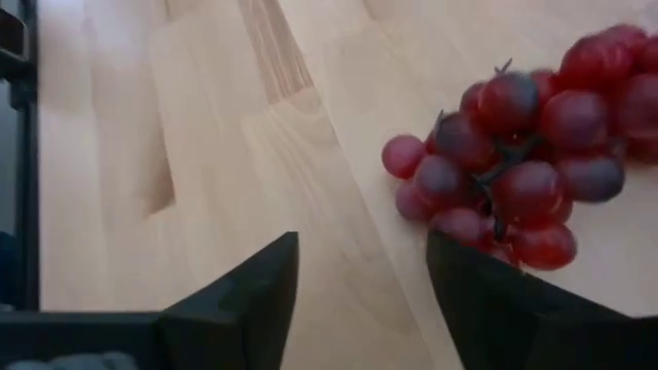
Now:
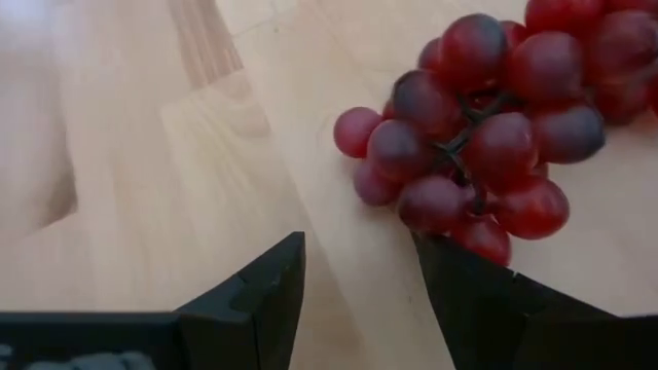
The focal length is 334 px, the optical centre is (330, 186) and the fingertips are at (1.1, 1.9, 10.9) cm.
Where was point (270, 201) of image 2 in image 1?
[338, 205]
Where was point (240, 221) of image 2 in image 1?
[311, 221]
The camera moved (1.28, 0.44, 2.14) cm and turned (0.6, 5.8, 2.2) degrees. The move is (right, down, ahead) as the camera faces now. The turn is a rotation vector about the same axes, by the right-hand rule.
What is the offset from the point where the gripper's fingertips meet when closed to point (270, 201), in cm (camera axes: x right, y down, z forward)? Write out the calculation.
Same point in image 1: (338, 205)
Lens distortion: small
With the camera's turn undone = (338, 205) rotated by (-0.6, -5.8, -2.2) degrees = (305, 209)
Parallax in x = 305 − 270 = 35 px
Pixels from centre = 305 − 330 = -25 px
Depth = (focal length × move right − pixels from centre × move ahead) / parallax = (334 × 1.28 − (-25) × 2.14) / 35 = (427.52 − (-53.5)) / 35 = 481.02 / 35 = 13.7 cm
Right of the camera = (x − centre x) × depth / focal length = (270 − 330) × 13.7 / 334 = -2.5 cm
Down from the camera = (y − centre y) × depth / focal length = (201 − 186) × 13.7 / 334 = 0.6 cm
Offset = (right, down, depth) − fingertips = (-2.5, 0.6, 13.7) − (1.1, 1.9, 10.9) = (-3.6, -1.3, 2.8) cm
Is that point where the fingertips would close? no
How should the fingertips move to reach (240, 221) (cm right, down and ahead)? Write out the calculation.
Same point in image 1: (311, 221)
Lens distortion: small
With the camera's turn undone = (311, 221) rotated by (-0.6, -5.8, -2.2) degrees = (278, 226)
Parallax in x = 278 − 240 = 38 px
Pixels from centre = 278 − 330 = -52 px
Depth = (focal length × move right − pixels from centre × move ahead) / parallax = (334 × 1.28 − (-52) × 2.14) / 38 = (427.52 − (-111.28)) / 38 = 538.8 / 38 = 14.2 cm
Right of the camera = (x − centre x) × depth / focal length = (240 − 330) × 14.2 / 334 = -3.8 cm
Down from the camera = (y − centre y) × depth / focal length = (221 − 186) × 14.2 / 334 = 1.5 cm
Offset = (right, down, depth) − fingertips = (-3.8, 1.5, 14.2) − (1.1, 1.9, 10.9) = (-4.9, -0.4, 3.3) cm
Is that point where the fingertips would close? no
